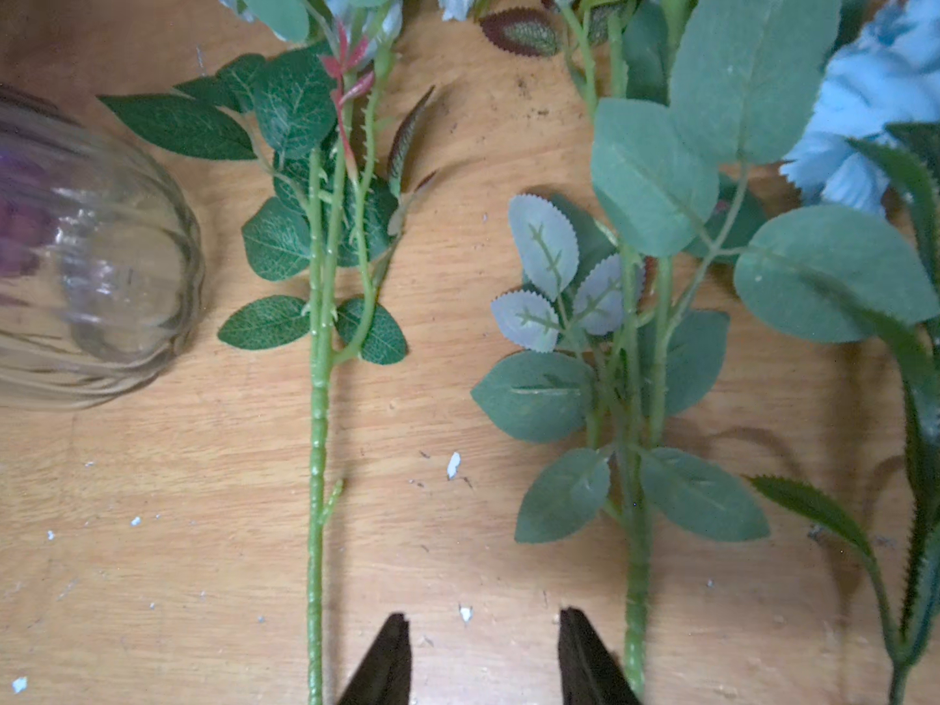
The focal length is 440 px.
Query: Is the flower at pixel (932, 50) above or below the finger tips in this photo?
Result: The flower at pixel (932, 50) appears above the finger tips in the photo.
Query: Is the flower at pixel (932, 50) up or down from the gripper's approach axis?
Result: Move up.
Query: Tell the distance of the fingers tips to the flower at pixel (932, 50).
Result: The flower at pixel (932, 50) is 15.2 cm away.
